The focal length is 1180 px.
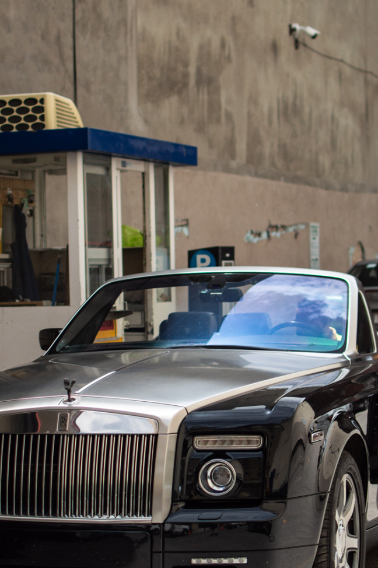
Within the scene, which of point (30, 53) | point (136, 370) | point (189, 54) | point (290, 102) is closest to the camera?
point (136, 370)

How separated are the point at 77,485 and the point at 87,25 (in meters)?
9.07

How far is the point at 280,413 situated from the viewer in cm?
476

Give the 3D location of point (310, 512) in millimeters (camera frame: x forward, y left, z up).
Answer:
(4774, -494, -927)

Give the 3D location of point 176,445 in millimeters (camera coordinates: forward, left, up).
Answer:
(4671, 50, -642)

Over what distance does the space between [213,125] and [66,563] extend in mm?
11986

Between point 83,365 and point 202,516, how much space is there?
1.32 meters

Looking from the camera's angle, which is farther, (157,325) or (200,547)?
(157,325)

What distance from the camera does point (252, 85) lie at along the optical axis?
17.4 meters

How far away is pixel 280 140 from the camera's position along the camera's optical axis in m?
18.4

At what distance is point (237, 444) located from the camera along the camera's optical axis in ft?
15.4

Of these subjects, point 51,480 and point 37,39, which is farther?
point 37,39

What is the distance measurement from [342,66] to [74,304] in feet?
40.6

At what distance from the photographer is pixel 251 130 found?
681 inches

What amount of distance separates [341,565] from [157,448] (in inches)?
42.6

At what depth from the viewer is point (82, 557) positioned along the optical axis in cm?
462

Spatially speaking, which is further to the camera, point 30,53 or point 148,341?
point 30,53

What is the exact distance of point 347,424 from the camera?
528 centimetres

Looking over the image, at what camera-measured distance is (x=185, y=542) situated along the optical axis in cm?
458

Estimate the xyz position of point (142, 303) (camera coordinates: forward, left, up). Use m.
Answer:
(6.82, 0.27, -0.11)

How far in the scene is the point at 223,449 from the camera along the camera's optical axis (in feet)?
15.4

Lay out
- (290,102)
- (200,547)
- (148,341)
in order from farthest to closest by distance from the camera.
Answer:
1. (290,102)
2. (148,341)
3. (200,547)

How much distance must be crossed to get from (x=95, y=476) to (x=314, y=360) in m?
1.58
